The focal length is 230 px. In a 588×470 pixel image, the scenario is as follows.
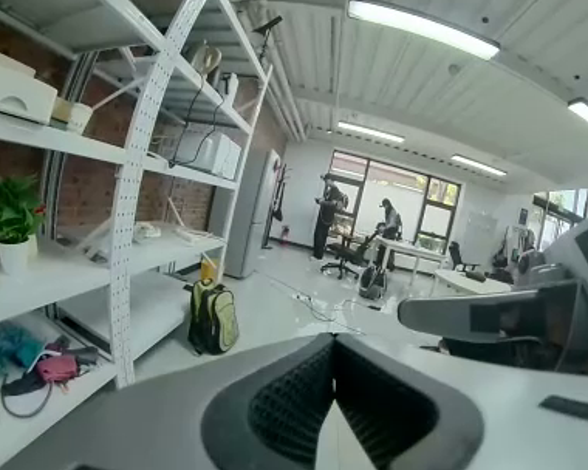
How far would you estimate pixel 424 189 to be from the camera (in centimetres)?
441.1

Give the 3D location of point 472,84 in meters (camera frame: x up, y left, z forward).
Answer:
(1.788, -2.044, 1.948)

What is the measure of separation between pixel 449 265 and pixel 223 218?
459.2 centimetres

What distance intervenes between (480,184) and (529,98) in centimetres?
298.0

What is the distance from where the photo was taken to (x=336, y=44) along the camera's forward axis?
2164mm

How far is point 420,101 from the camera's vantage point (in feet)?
9.093

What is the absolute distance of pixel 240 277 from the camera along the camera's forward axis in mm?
2648

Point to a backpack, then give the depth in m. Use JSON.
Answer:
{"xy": [208, 317], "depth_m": 1.339}

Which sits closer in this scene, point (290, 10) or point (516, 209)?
point (290, 10)

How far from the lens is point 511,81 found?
1576mm

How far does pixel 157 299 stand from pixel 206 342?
45.4 cm

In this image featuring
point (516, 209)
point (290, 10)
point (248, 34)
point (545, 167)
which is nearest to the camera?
point (248, 34)

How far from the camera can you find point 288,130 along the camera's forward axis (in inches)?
180.49

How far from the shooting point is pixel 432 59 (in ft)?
6.130

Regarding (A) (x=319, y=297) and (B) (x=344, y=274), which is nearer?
(A) (x=319, y=297)

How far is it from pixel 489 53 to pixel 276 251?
416.8 cm

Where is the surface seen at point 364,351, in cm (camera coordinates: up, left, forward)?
(-5.0, -2.8, 9.0)

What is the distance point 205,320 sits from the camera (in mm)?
1339
